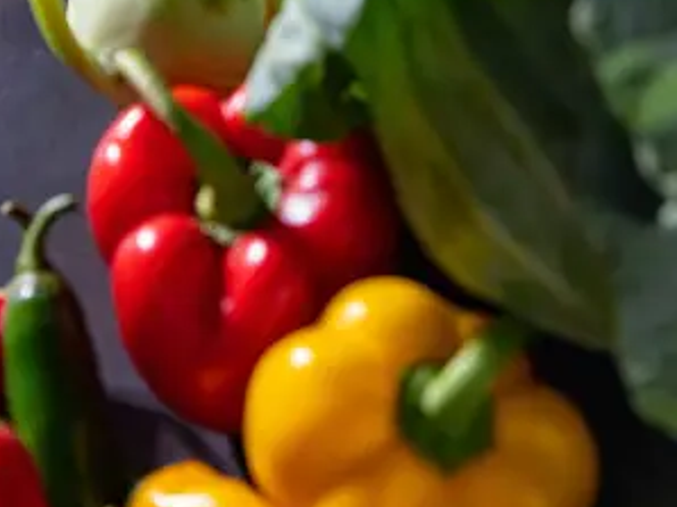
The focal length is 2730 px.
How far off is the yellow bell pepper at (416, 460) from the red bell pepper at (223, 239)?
Roughly 8.7 cm

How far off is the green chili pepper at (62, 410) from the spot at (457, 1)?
Roughly 14.7 cm

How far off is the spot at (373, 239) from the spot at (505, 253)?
Roughly 6.3 cm

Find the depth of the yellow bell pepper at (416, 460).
Roughly 62.9 cm

